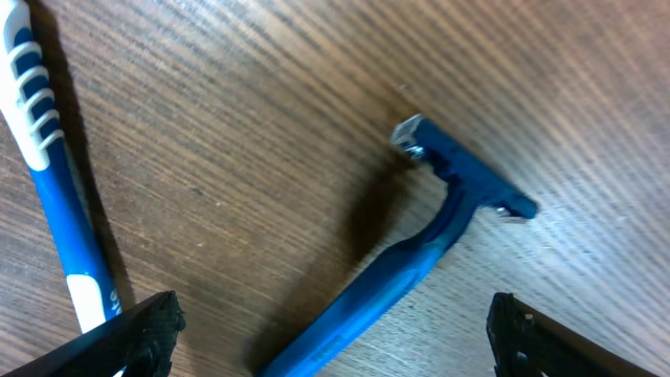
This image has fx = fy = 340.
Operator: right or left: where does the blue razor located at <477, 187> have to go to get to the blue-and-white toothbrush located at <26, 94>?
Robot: left
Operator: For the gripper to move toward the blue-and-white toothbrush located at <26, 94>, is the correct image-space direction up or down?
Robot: up
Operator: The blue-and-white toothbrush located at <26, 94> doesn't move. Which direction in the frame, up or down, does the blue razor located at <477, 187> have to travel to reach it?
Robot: up
